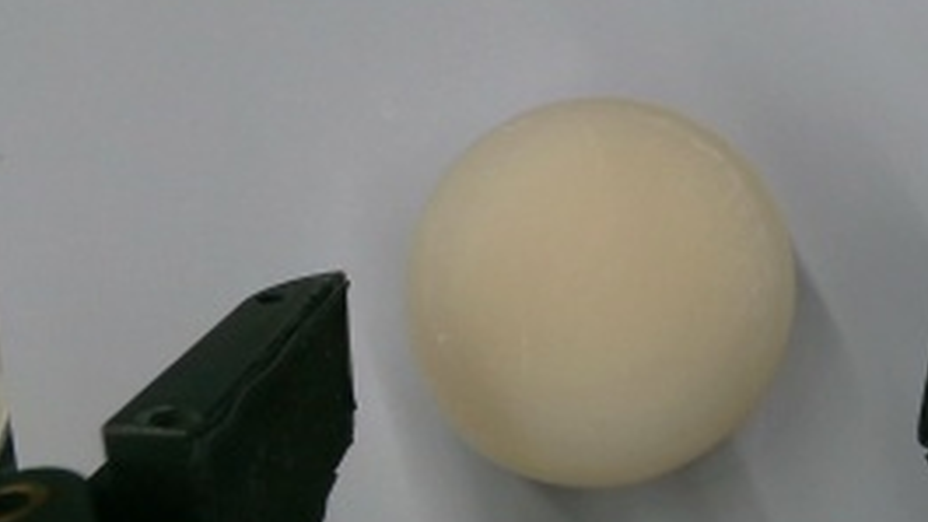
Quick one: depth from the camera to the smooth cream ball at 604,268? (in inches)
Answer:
4.6 in
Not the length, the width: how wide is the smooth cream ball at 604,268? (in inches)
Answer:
2.4 in
